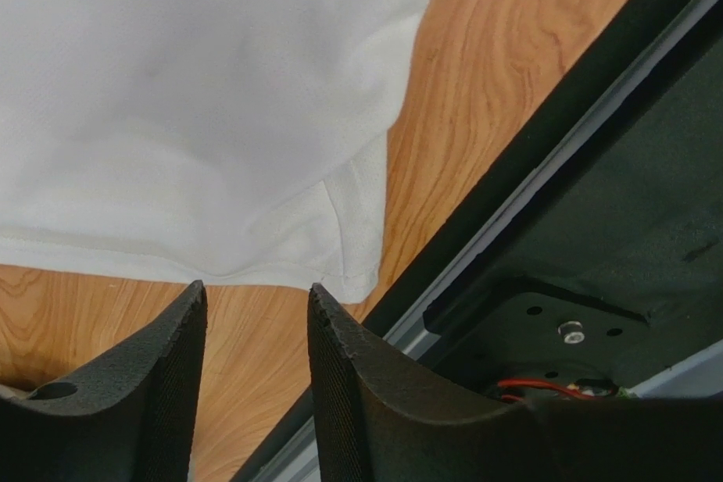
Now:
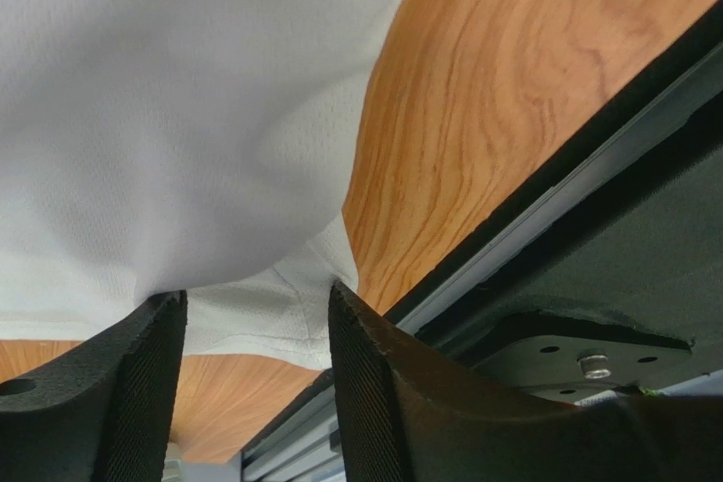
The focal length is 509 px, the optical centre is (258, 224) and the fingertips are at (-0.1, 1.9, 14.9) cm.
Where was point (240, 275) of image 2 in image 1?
[293, 207]
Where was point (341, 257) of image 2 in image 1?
[379, 198]
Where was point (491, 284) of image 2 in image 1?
[487, 251]
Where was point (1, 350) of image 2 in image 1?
[73, 290]
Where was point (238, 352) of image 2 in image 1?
[287, 285]
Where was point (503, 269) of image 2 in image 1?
[497, 238]
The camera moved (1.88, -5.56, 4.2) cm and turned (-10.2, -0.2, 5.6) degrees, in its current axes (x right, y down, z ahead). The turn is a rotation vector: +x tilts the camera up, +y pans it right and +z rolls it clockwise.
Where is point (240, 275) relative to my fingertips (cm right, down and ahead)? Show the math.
Match in image 1: (293, 207)
Lens distortion: small
Corrected for the turn = (293, 207) rotated by (10.2, 0.2, -5.6) degrees = (289, 111)
Parallax in y = 111 - 275 = -164 px
Pixels from centre = 111 - 224 = -113 px
Depth = (focal length × move down - pixels from centre × move ahead) / parallax = (509 × (-5.56) - (-113) × 4.2) / (-164) = (-2830.04 - (-474.6)) / (-164) = -2355.44 / (-164) = 14.4 cm
Right of the camera = (x - centre x) × depth / focal length = (240 - 258) × 14.4 / 509 = -0.5 cm
Down from the camera = (y - centre y) × depth / focal length = (275 - 224) × 14.4 / 509 = 1.4 cm
From the fingertips = (right, down, depth) - fingertips = (-0.5, 1.4, 14.4) - (-0.1, 1.9, 14.9) = (-0.4, -0.5, -0.5) cm
Between the fingers? yes
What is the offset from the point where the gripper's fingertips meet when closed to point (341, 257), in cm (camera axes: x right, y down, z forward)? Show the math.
Match in image 1: (379, 198)
Lens distortion: small
Corrected for the turn = (379, 198) rotated by (10.2, 0.2, -5.6) degrees = (377, 93)
Parallax in y = 93 - 257 = -164 px
Pixels from centre = 93 - 224 = -131 px
Depth = (focal length × move down - pixels from centre × move ahead) / parallax = (509 × (-5.56) - (-131) × 4.2) / (-164) = (-2830.04 - (-550.2)) / (-164) = -2279.84 / (-164) = 13.9 cm
Right of the camera = (x - centre x) × depth / focal length = (341 - 258) × 13.9 / 509 = 2.3 cm
Down from the camera = (y - centre y) × depth / focal length = (257 - 224) × 13.9 / 509 = 0.9 cm
From the fingertips = (right, down, depth) - fingertips = (2.3, 0.9, 13.9) - (-0.1, 1.9, 14.9) = (2.4, -1.0, -1.0) cm
Between the fingers? maybe
